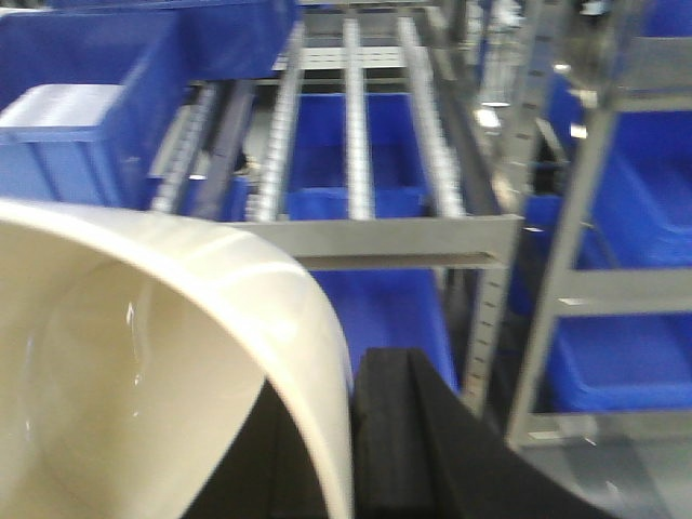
**What's the camera depth reading for the surface at (566, 366)?**
107.4 cm

**How far does the white bin @ (142, 369) lie from the point of view of this shot?**
15.7 cm

**I want the one farther from the camera, the surface at (667, 408) or the surface at (51, 381).**
the surface at (667, 408)

**Estimate how far from the lens the surface at (543, 478) is.**
6.9 cm

**the surface at (669, 178) further than 90 cm from cam
Answer yes or no.**
yes

**How much distance separates the camera from the surface at (634, 408)?**
117.7 cm

